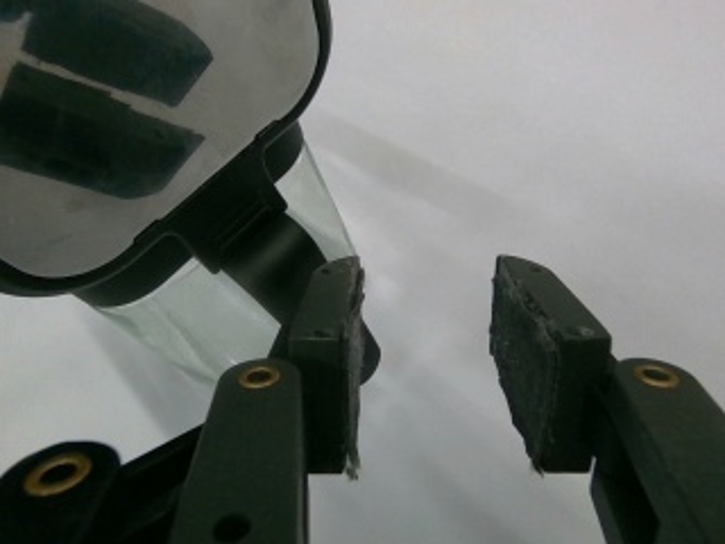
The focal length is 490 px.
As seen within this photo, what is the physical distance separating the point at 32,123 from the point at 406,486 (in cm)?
12.6

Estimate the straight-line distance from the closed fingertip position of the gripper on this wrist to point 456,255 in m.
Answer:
0.075

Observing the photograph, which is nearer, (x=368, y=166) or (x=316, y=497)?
(x=316, y=497)

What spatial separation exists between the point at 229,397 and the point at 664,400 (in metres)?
0.057

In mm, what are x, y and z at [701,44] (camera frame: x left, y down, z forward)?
(-152, -102, 211)

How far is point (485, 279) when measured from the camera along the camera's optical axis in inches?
6.86

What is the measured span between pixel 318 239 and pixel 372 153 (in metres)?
0.051

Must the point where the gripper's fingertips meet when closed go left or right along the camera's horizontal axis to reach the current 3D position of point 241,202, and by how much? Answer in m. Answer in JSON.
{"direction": "left", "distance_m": 0.040}

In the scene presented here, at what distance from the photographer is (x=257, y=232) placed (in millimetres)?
109

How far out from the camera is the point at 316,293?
85mm

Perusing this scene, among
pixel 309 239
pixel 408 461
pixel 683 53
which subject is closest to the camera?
pixel 309 239

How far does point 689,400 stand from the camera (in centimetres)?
6.2

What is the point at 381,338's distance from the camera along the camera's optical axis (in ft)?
0.565

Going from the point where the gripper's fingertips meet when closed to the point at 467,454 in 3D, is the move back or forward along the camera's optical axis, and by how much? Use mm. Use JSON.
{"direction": "forward", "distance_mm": 32}

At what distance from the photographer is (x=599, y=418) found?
0.070m

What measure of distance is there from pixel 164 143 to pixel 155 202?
12 mm

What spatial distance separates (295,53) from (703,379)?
0.458 feet

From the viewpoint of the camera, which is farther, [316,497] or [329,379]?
[316,497]

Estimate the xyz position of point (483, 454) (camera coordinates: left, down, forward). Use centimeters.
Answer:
(-3.6, 5.4, 14.2)

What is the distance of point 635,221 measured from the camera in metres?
0.171

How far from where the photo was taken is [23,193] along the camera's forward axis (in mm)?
71

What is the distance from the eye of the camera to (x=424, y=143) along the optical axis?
220mm

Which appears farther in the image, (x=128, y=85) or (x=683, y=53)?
(x=683, y=53)

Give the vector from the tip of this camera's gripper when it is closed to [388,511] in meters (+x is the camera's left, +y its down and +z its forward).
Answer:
(0.007, 0.062, 0.030)

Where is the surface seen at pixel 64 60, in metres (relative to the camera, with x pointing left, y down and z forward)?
(0.038, -0.027, 0.065)

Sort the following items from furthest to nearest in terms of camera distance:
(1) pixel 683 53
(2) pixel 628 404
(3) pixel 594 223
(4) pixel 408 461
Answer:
(1) pixel 683 53 → (3) pixel 594 223 → (4) pixel 408 461 → (2) pixel 628 404

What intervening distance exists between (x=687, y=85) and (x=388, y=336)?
0.545 feet
